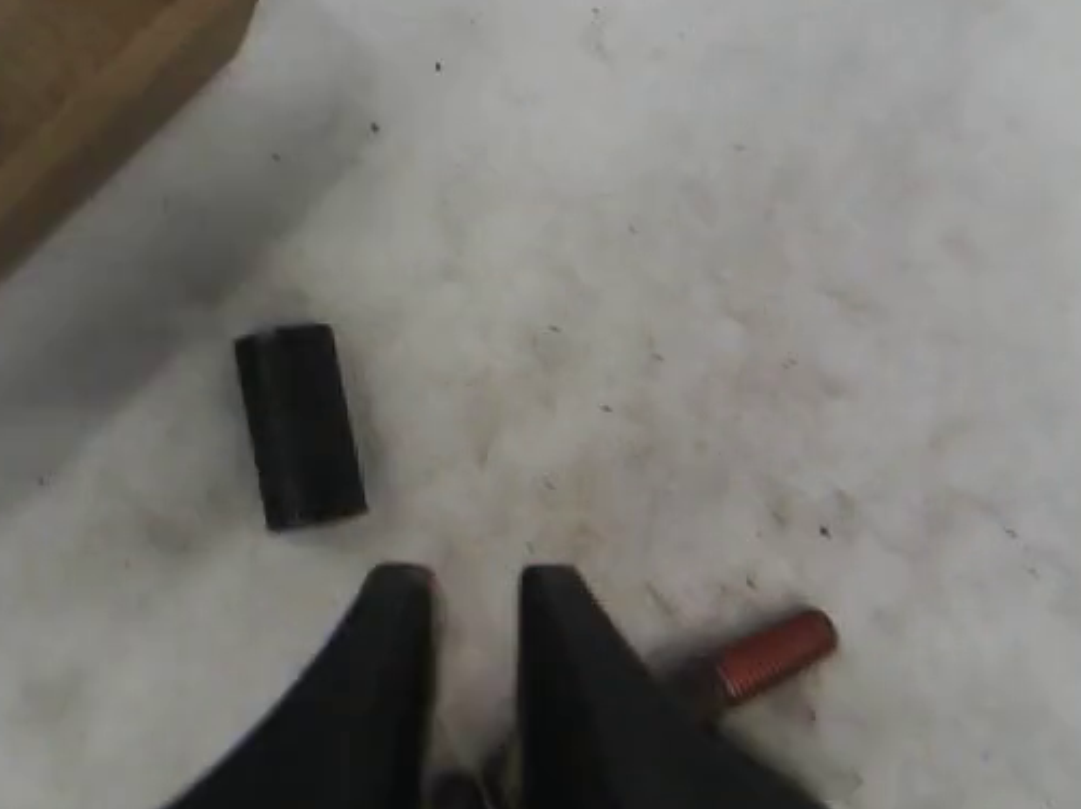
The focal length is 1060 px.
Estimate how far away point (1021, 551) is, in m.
0.250
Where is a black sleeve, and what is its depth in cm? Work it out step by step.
Position in the image: (298, 421)
Edges: (279, 326), (319, 525)
Apparent size = √((319 - 279)² + (525 - 326)²) = 203 px
Physical size ≈ 3.8 cm
Distance from the camera = focal length × physical size / apparent size = 1060 × 3.8 / 203 = 19.8 cm
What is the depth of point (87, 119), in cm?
18.1
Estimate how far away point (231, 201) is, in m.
0.220
